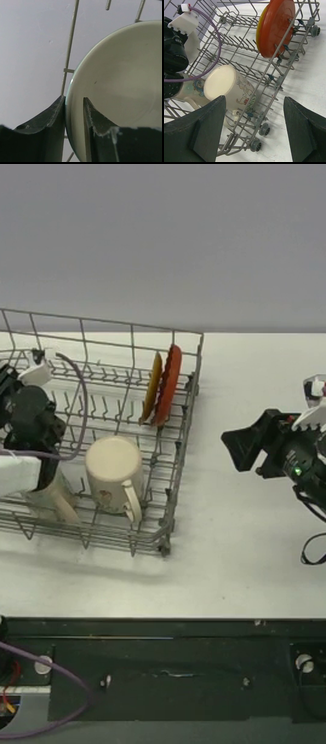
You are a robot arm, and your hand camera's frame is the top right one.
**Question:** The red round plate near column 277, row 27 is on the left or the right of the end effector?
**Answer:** Pretty sure it's right.

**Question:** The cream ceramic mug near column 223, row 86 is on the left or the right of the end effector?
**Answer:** Pretty sure it's left.

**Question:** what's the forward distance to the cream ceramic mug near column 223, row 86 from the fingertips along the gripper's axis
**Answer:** Approximately 0.135 m.

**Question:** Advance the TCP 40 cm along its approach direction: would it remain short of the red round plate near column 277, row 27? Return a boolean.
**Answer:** False

